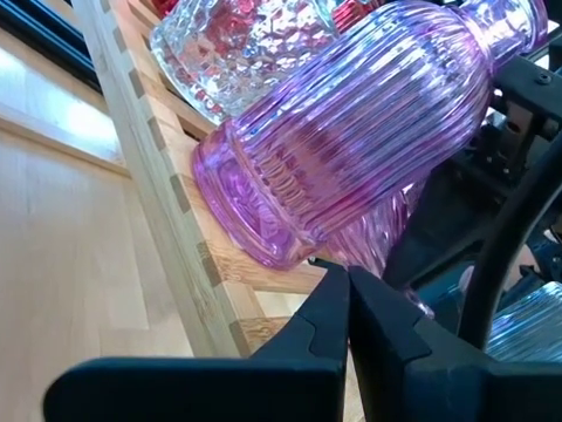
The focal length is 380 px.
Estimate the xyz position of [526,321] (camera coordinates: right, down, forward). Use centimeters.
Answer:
(18.8, 8.5, 27.5)

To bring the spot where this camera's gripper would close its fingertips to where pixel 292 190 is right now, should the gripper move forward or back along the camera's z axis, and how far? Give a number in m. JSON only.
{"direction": "forward", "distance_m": 0.020}

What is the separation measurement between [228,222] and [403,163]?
0.204 ft

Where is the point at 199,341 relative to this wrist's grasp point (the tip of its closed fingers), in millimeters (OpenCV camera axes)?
(-41, 17, 1)

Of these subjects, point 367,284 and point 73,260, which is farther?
point 73,260

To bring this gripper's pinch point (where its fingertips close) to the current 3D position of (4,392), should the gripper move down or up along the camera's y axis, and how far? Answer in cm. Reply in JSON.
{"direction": "down", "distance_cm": 7.5}

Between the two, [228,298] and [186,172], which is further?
[186,172]

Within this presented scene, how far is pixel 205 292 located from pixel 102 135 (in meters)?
0.37

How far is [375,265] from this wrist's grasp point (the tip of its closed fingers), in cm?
9.8

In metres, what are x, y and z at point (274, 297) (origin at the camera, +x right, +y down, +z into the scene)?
(-0.002, 0.030, 0.131)

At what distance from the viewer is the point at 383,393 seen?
69 mm

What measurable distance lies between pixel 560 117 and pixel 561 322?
0.20 m

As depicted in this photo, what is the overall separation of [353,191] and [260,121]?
39 mm

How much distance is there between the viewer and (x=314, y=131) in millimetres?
122

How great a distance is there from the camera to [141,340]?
30.4 centimetres

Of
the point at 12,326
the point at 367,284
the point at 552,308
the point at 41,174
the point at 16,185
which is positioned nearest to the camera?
the point at 367,284

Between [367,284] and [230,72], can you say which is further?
[230,72]

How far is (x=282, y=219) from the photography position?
132 millimetres

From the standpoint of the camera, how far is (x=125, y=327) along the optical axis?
0.30 m

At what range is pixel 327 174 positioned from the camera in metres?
0.12

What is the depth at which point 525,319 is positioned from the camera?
10.86 inches

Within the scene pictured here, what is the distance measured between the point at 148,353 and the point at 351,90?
267mm

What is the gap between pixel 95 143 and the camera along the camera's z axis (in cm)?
40.8

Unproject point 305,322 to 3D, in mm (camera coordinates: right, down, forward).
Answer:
(5, 21, 69)

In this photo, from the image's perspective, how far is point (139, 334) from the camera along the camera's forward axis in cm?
30.7

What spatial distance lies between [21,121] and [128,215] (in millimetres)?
116

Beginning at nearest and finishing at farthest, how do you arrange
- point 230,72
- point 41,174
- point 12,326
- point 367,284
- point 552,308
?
point 367,284 < point 230,72 < point 12,326 < point 552,308 < point 41,174
